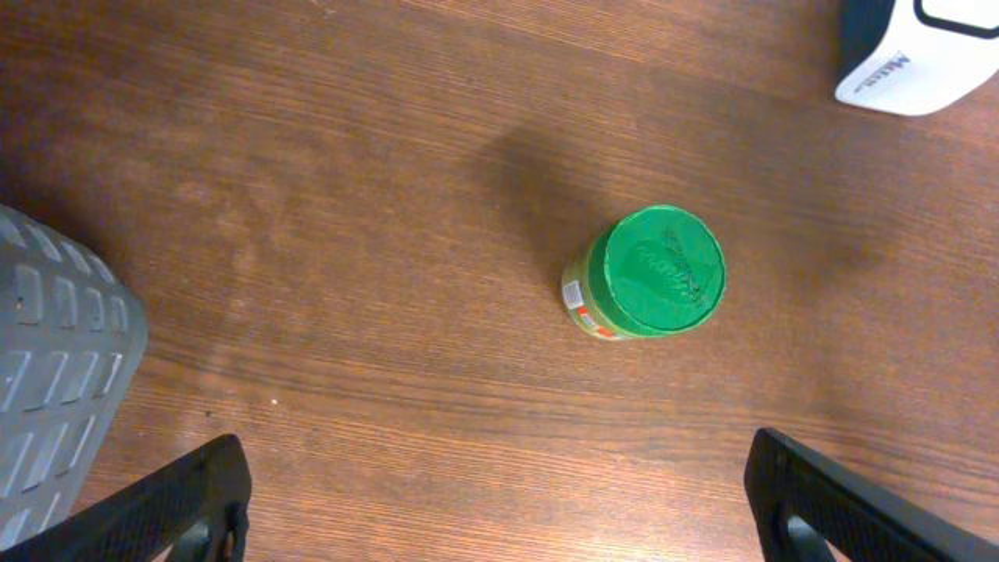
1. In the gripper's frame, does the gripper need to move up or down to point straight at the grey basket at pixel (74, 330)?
Down
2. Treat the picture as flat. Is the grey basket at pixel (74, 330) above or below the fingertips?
Above
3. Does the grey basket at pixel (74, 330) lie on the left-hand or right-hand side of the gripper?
Left
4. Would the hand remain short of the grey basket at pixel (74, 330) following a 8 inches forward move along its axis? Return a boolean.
False
